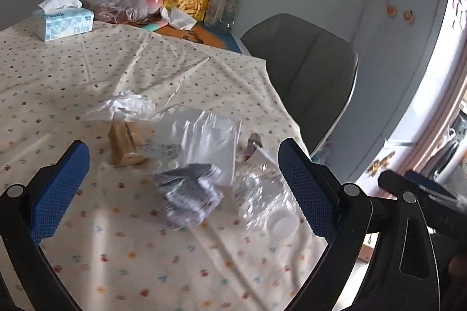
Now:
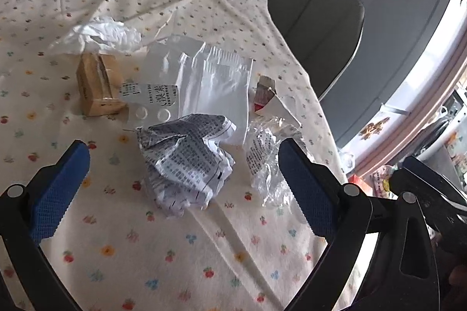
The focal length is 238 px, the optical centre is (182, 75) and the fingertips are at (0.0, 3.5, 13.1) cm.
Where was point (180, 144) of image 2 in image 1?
[183, 182]
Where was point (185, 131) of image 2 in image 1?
[187, 174]
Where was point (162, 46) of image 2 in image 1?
[171, 115]
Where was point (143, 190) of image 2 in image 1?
[158, 215]
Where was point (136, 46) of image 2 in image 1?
[152, 113]
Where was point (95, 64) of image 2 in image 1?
[123, 130]
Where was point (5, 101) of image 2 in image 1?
[52, 152]
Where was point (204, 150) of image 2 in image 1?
[200, 187]
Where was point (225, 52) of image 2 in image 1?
[219, 118]
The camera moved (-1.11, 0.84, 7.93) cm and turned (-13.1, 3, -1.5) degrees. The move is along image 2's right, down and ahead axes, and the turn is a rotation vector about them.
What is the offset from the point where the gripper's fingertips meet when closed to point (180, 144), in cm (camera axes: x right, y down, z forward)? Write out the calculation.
Match in image 1: (183, 182)
Lens distortion: too large to triangulate
Depth: about 13.8 cm
Right of the camera = (x - centre x) * depth / focal length = (180 - 182) * 13.8 / 238 = -0.1 cm
Down from the camera = (y - centre y) * depth / focal length = (144 - 75) * 13.8 / 238 = 4.0 cm
From the fingertips = (right, down, depth) - fingertips = (-0.1, 4.0, 13.8) - (0.0, 3.5, 13.1) = (-0.1, 0.5, 0.7) cm
Would the fingertips close on that exact spot? maybe
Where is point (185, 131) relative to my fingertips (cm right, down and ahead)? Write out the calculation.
Match in image 1: (187, 174)
Lens distortion: too large to triangulate
Depth: about 14.2 cm
Right of the camera = (x - centre x) * depth / focal length = (185 - 182) * 14.2 / 238 = 0.2 cm
Down from the camera = (y - centre y) * depth / focal length = (131 - 75) * 14.2 / 238 = 3.3 cm
From the fingertips = (right, down, depth) - fingertips = (0.2, 3.3, 14.2) - (0.0, 3.5, 13.1) = (0.2, -0.2, 1.1) cm
Would the fingertips close on that exact spot? maybe
